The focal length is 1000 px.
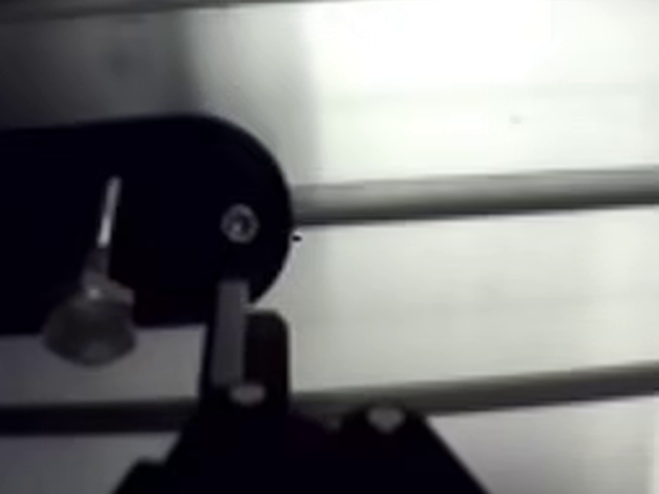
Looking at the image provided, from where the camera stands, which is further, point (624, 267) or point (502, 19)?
point (624, 267)

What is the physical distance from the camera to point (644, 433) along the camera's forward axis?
243 mm

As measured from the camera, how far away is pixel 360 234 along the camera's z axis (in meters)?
0.221

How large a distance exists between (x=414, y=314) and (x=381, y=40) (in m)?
0.063

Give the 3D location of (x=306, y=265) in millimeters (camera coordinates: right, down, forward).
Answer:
(-5, 4, 223)

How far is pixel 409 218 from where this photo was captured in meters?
0.224

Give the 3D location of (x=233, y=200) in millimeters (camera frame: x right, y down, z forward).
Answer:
(-20, -10, 208)

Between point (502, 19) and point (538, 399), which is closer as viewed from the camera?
point (502, 19)

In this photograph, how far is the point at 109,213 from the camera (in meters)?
0.197

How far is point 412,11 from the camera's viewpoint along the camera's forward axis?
20.6 cm

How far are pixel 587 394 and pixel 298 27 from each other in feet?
0.381

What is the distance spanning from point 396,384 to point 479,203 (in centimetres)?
4.7

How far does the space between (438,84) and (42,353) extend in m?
0.110

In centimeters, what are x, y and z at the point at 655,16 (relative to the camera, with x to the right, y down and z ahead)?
(7.3, -5.1, 20.9)

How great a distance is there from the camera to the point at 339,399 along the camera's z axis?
234mm

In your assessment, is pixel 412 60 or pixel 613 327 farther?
pixel 613 327

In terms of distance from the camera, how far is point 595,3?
0.207 m

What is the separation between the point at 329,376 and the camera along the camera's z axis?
0.232 m

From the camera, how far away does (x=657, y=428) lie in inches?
9.56

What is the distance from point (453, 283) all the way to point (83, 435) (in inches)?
3.79

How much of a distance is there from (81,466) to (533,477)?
4.48 inches
